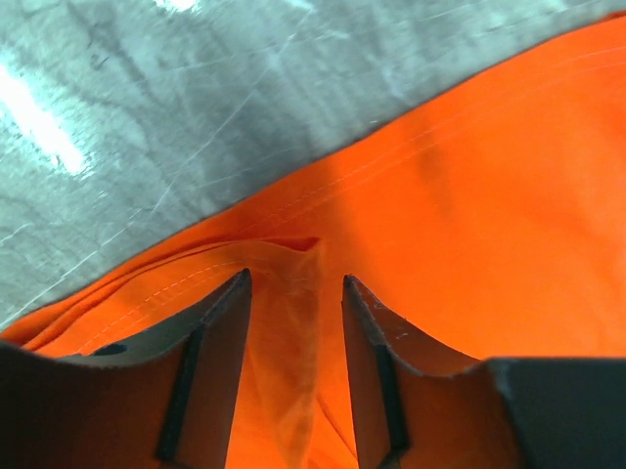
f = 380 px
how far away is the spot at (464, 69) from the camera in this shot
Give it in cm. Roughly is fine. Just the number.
15

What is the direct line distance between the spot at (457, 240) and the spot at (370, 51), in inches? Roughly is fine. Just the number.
4

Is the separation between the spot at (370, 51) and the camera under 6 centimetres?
no

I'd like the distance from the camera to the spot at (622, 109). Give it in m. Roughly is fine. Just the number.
0.18

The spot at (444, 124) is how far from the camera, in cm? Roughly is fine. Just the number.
16

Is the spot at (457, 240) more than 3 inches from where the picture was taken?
yes

